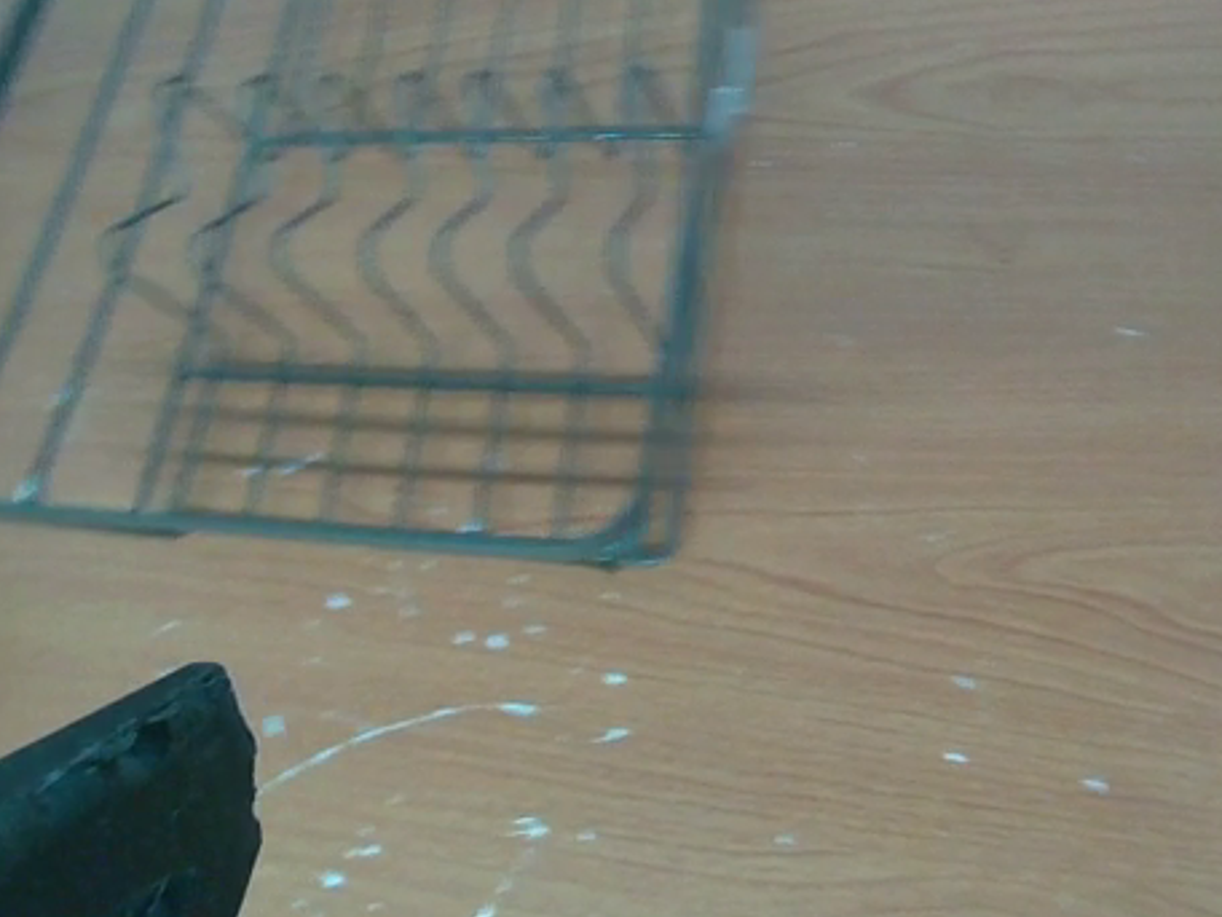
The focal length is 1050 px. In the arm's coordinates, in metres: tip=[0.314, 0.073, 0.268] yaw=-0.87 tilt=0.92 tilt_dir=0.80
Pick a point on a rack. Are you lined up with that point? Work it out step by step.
Rack: pixel (363, 266)
Going straight down, the gripper lands at: (862, 800)
Offset right in the image ≈ -0.196 m
Offset up in the image ≈ 0.207 m
Image right, in the arm's axes = (cos(yaw), sin(yaw)) = (cos(-0.87), sin(-0.87)) = (0.645, -0.764)
Image up, in the arm's axes = (-sin(yaw), cos(yaw)) = (0.764, 0.645)
Move = offset right · image right + offset up · image up = -0.196 · (0.645, -0.764) + 0.207 · (0.764, 0.645) = (0.032, 0.283) m
Goal = tip + move = (0.314, 0.073) + (0.032, 0.283) = (0.346, 0.356) m
Length of the move = √(0.032² + 0.283²) = 0.285 m
Lined up (within 0.02 m)? 0.285 ≥ 0.02, so no
